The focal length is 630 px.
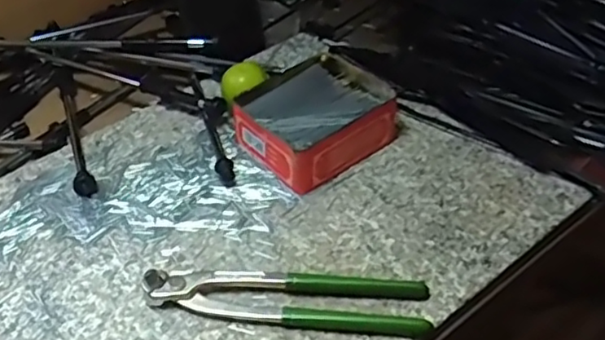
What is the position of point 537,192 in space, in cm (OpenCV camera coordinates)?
(19.2, 1.8, 55.6)

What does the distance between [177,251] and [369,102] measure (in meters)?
0.23

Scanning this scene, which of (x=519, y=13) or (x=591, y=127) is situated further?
(x=519, y=13)

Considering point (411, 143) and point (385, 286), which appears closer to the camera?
point (385, 286)

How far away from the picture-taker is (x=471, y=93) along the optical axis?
0.65 m

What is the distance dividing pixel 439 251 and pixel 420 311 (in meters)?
0.06

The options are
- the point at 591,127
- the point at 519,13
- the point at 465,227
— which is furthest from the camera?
the point at 519,13

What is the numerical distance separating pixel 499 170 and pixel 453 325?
16.4cm

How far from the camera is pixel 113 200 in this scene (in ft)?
1.76

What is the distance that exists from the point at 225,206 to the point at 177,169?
0.211 ft

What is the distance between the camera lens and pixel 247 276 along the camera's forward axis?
46.3cm

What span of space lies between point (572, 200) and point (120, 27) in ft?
1.87

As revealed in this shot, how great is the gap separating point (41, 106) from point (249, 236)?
31.7 cm

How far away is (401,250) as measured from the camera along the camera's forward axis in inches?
19.92

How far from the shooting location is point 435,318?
1.520 feet

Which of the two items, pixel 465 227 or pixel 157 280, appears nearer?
pixel 157 280

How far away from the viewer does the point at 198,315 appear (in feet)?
1.49

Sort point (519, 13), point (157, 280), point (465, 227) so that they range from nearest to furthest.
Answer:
point (157, 280) → point (465, 227) → point (519, 13)

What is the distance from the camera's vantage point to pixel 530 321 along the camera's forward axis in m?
0.92

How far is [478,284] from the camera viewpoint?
483 mm

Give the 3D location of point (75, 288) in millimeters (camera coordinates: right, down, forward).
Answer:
(-175, 91, 472)

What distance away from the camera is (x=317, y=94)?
2.087 ft

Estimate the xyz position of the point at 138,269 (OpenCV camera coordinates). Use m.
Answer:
(-0.128, 0.078, 0.486)
